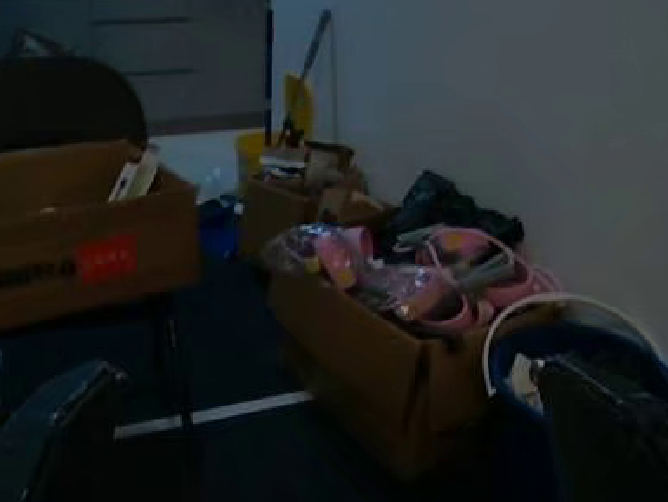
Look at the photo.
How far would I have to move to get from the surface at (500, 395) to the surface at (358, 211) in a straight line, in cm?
76.7 centimetres.
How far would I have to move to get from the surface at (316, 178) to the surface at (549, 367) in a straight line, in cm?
180.1 centimetres.
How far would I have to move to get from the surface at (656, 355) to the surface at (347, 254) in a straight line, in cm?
55.1 centimetres.
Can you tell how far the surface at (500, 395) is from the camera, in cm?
109.9 centimetres.
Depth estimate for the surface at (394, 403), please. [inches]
47.6 inches.
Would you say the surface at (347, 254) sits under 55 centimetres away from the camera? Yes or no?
No.
